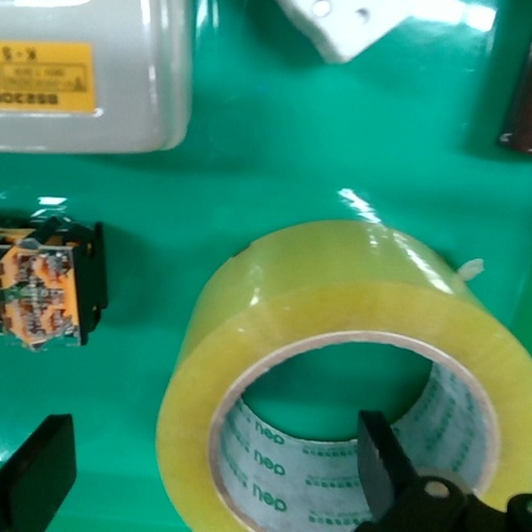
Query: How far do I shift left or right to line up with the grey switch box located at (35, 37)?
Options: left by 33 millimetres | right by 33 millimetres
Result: left by 33 millimetres
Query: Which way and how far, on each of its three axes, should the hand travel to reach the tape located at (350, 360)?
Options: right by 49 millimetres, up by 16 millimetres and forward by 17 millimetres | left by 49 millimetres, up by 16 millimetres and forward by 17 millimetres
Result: right by 49 millimetres, up by 16 millimetres and forward by 17 millimetres
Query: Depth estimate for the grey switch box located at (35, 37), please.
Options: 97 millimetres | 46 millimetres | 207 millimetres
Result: 97 millimetres
